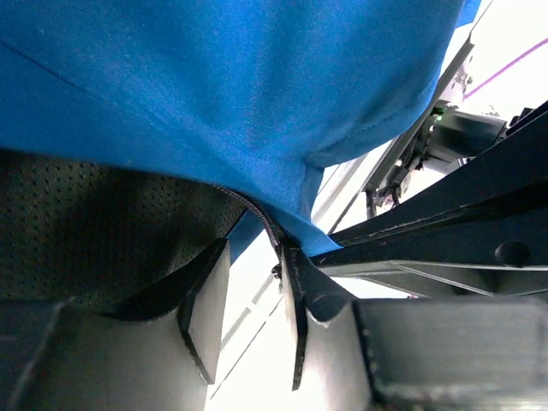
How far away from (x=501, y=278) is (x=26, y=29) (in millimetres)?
168

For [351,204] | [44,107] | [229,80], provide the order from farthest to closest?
[351,204] > [229,80] > [44,107]

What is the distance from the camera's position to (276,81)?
0.12 metres

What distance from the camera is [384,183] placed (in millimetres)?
300

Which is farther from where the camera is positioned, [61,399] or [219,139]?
[219,139]

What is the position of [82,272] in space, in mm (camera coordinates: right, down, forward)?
(-58, 20, 105)

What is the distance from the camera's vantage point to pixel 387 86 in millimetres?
139

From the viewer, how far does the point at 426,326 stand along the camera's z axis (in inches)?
1.41

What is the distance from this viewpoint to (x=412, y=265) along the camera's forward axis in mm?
128

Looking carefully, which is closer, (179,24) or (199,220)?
(179,24)

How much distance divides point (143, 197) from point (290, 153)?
0.226 ft

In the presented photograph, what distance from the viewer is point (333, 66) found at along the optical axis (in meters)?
0.12

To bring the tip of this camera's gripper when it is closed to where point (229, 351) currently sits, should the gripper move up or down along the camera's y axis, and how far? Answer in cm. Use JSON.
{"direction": "down", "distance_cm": 7.4}

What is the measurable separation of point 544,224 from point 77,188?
134 millimetres

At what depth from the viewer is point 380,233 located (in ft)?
0.43

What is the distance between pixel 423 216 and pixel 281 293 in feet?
0.44

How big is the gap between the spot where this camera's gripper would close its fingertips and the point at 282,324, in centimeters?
13.8

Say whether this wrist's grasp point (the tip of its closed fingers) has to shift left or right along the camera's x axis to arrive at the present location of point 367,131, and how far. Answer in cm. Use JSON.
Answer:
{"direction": "right", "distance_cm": 5.4}

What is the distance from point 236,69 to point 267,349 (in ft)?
0.72

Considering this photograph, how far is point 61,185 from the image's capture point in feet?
0.29

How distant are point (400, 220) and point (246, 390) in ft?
0.67

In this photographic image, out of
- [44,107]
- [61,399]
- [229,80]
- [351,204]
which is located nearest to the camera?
[61,399]

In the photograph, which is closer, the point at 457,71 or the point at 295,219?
the point at 295,219

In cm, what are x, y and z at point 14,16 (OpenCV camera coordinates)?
(-5.1, -3.9, 6.8)

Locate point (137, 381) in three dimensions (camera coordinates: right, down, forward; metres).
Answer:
(-0.026, 0.035, 0.067)

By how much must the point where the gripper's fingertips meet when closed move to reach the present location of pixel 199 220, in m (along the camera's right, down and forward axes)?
(-0.023, -0.012, -0.012)

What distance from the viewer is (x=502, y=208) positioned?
109 millimetres
